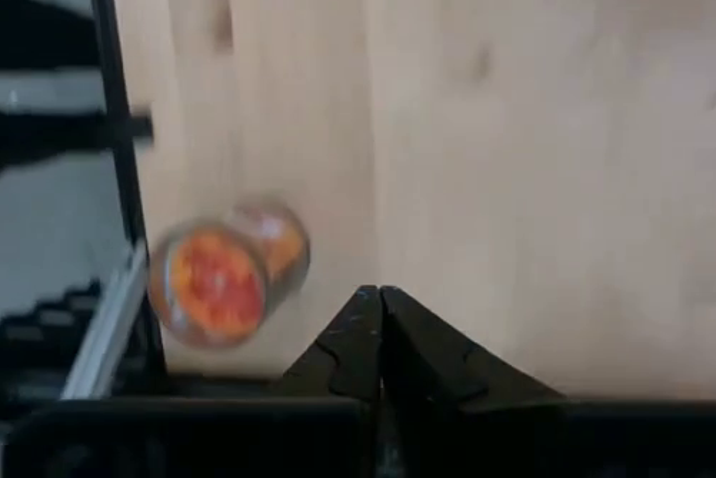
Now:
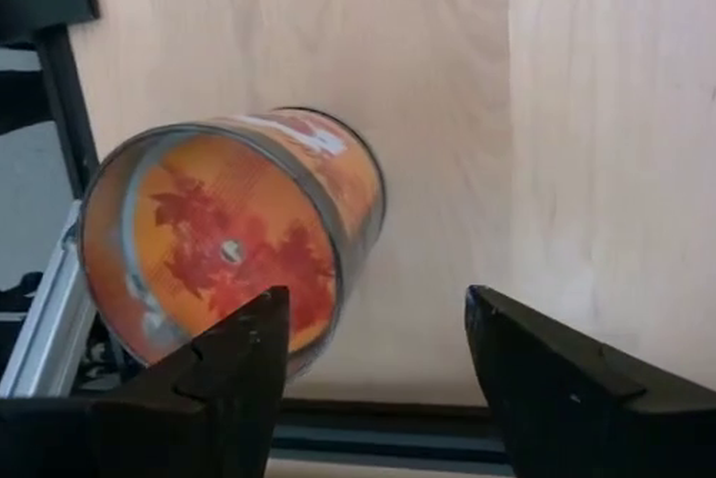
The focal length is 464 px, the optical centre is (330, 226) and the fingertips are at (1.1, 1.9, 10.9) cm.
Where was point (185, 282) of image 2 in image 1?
[195, 296]
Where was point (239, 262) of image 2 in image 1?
[221, 288]
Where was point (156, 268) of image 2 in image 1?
[181, 289]
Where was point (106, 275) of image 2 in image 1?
[157, 293]
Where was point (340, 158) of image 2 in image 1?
[274, 237]
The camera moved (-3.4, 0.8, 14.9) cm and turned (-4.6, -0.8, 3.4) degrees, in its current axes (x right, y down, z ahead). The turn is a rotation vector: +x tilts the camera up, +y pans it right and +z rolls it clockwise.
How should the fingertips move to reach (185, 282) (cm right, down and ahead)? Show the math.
Same point in image 1: (195, 296)
Lens distortion: small, but there's too little parallax to triangulate reliably
Estimated depth: about 14.3 cm
Right of the camera = (x - centre x) * depth / focal length = (185 - 330) * 14.3 / 464 = -4.5 cm
Down from the camera = (y - centre y) * depth / focal length = (282 - 226) * 14.3 / 464 = 1.7 cm
From the fingertips = (right, down, depth) - fingertips = (-4.5, 1.7, 14.3) - (1.1, 1.9, 10.9) = (-5.6, -0.2, 3.4) cm
Would closing now pinch that exact spot? no
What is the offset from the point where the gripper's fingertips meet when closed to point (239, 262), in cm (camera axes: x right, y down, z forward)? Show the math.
Same point in image 1: (221, 288)
Lens distortion: small
Corrected for the turn = (221, 288) rotated by (4.6, 0.8, -3.4) degrees = (231, 256)
Parallax in x = 231 - 239 = -8 px, too small to triangulate
Estimated depth: about 13.6 cm
Right of the camera = (x - centre x) * depth / focal length = (239 - 330) * 13.6 / 464 = -2.7 cm
Down from the camera = (y - centre y) * depth / focal length = (262 - 226) * 13.6 / 464 = 1.1 cm
From the fingertips = (right, down, depth) - fingertips = (-2.7, 1.1, 13.6) - (1.1, 1.9, 10.9) = (-3.8, -0.8, 2.7) cm
Would closing now pinch that exact spot? no
